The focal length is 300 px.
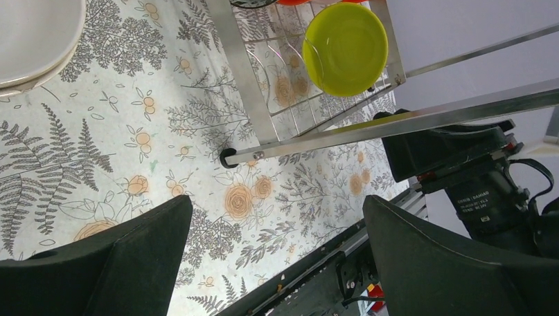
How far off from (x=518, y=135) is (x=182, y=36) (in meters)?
0.66

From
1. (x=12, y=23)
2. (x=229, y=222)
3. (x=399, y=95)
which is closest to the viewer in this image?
(x=12, y=23)

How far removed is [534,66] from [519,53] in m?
0.04

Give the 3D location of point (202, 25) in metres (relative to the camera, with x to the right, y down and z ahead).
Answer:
(-0.087, -0.150, 0.338)

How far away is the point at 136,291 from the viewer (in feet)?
0.30

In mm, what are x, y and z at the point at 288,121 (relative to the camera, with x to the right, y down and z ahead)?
(13, -52, 425)

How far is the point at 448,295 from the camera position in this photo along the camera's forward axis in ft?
0.24

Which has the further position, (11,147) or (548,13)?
(548,13)

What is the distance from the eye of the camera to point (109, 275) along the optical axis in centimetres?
7.8

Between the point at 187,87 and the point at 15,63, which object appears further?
the point at 187,87

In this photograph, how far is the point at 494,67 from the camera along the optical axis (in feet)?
1.97

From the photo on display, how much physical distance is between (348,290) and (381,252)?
1.310 feet

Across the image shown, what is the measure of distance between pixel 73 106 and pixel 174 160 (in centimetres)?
9.6

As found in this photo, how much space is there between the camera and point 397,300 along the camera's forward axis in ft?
0.35

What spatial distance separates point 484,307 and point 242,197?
1.011ft

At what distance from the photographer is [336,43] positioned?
0.38 meters

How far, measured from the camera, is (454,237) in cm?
8.8

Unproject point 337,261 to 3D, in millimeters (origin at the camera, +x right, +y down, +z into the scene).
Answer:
(93, 166, 471)

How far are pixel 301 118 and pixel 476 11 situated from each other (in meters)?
0.47

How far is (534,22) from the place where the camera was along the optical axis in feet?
1.79

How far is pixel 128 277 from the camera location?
0.288 ft

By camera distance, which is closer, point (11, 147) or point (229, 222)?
point (11, 147)

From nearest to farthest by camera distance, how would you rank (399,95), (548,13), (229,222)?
(229,222), (548,13), (399,95)
